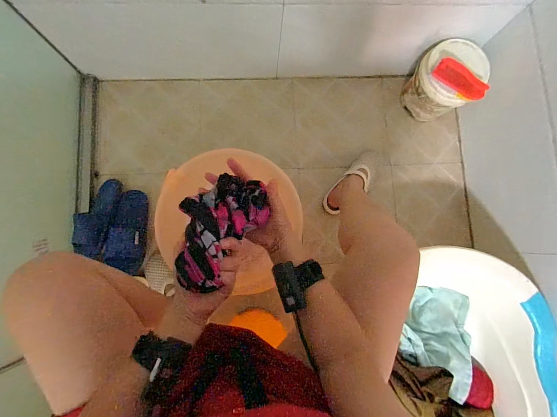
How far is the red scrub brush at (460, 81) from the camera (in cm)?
71.7
